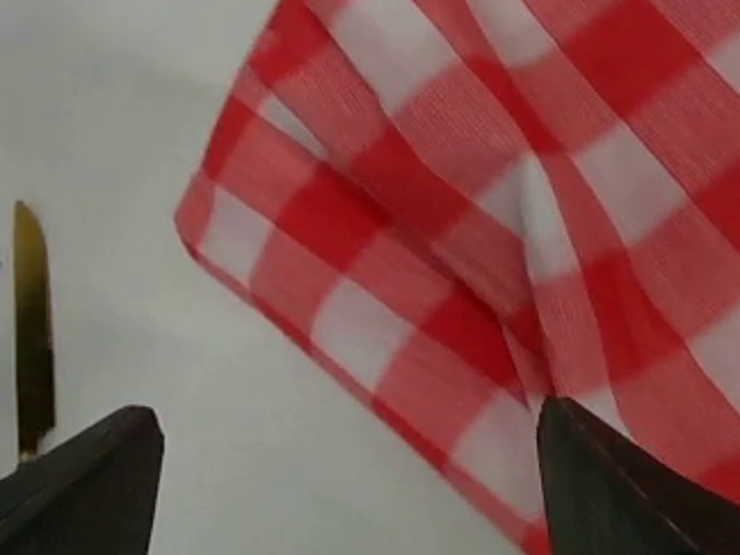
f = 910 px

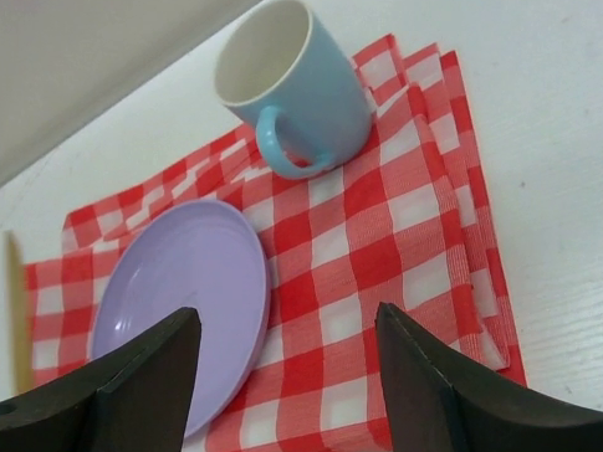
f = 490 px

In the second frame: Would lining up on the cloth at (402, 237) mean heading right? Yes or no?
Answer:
Yes.
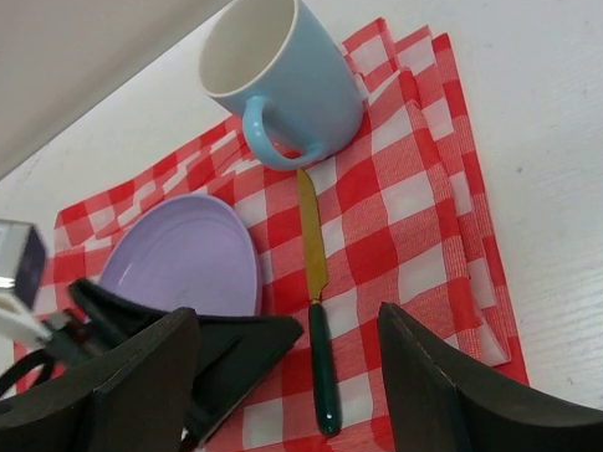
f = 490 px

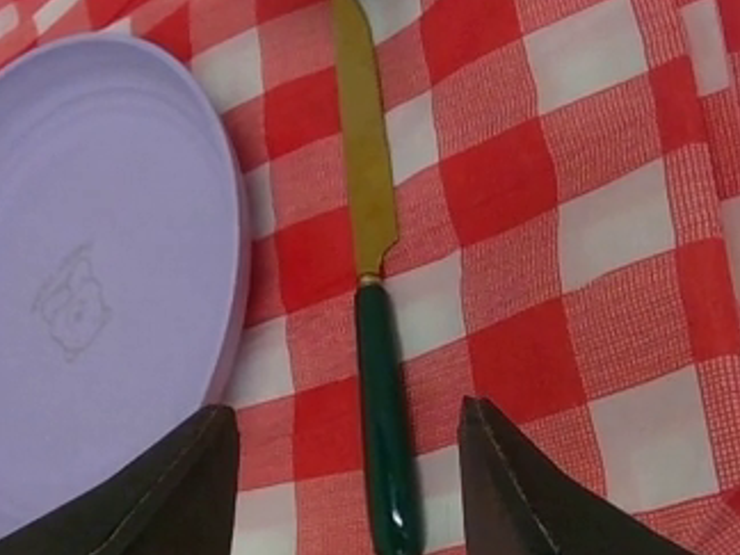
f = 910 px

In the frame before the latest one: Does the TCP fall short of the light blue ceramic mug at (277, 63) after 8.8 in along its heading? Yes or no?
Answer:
No.
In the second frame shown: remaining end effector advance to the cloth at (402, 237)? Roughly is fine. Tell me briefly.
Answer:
That'd be 5 in.
